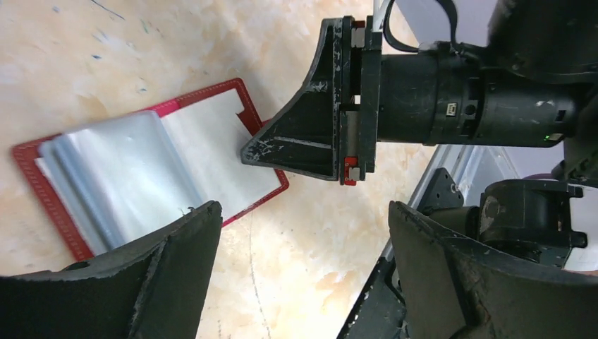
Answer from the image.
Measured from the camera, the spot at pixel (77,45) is 20.1 cm away.
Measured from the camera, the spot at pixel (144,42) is 22.7 cm away.
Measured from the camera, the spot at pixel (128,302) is 7.2 cm away.
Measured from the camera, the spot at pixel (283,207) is 27.6 cm away.
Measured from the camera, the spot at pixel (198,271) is 11.7 cm away.
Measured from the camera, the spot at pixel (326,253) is 29.7 cm away.
